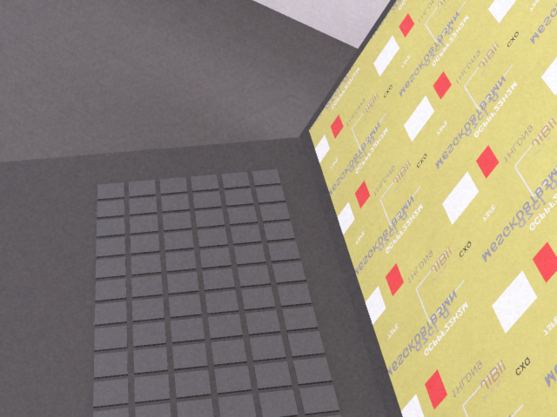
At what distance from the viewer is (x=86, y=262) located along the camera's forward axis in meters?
0.543

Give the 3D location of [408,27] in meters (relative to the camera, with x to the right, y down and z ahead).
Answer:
(0.075, -0.105, 0.570)

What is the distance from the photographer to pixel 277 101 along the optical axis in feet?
2.348

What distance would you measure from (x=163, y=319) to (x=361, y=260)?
107 millimetres

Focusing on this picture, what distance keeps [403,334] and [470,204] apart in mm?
68

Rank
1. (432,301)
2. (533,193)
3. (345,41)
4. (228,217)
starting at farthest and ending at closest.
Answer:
(345,41)
(228,217)
(432,301)
(533,193)

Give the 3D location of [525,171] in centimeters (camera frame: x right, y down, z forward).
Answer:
(10.5, -1.6, 42.3)

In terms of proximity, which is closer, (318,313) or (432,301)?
(432,301)

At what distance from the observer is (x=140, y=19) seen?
837mm

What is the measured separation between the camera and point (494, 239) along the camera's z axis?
0.424m

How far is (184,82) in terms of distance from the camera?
2.431 feet

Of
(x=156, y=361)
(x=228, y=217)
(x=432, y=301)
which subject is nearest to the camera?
(x=432, y=301)

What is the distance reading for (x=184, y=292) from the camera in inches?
20.45

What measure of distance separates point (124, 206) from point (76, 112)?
148mm

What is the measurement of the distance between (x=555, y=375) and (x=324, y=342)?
0.148 meters

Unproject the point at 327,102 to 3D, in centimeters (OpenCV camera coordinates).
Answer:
(3.1, -6.8, 63.2)

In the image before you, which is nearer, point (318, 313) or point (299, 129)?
point (318, 313)

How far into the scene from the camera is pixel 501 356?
15.42 inches

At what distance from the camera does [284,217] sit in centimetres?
57.3

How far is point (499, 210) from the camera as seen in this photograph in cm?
42.8

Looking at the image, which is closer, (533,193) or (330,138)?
(533,193)

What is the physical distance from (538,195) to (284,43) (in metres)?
0.418

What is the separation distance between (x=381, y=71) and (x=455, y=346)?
0.211 meters
